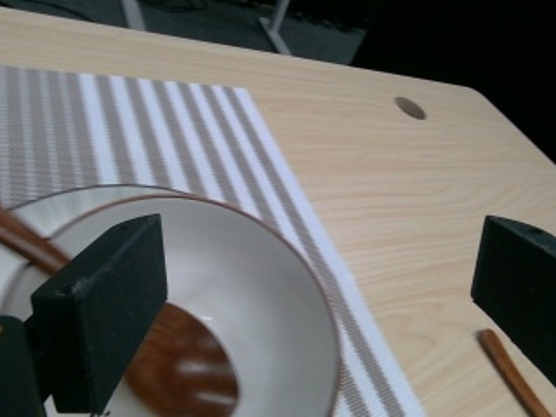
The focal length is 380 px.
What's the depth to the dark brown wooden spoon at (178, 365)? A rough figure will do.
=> approx. 16 centimeters
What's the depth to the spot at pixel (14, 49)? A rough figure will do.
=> approx. 30 centimeters
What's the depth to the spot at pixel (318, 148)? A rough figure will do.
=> approx. 37 centimeters
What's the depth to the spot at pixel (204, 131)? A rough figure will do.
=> approx. 32 centimeters
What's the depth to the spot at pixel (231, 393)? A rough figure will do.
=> approx. 17 centimeters
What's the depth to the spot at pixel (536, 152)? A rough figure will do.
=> approx. 58 centimeters
